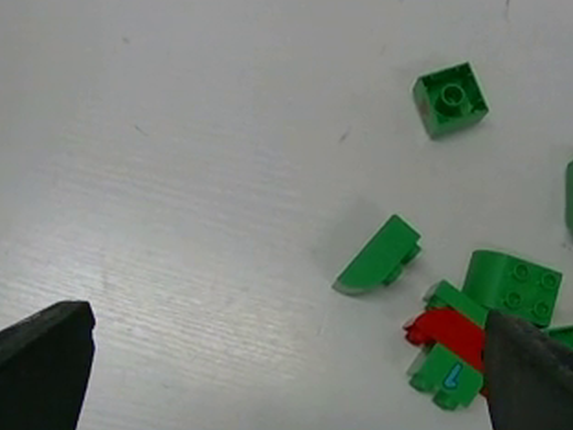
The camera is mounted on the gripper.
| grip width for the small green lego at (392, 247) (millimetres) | 23 |
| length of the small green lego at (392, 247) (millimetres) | 46 |
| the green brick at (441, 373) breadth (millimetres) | 23 |
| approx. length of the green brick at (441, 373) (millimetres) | 35 |
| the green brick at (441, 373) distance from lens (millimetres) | 368 |
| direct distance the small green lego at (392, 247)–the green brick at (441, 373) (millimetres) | 69 |
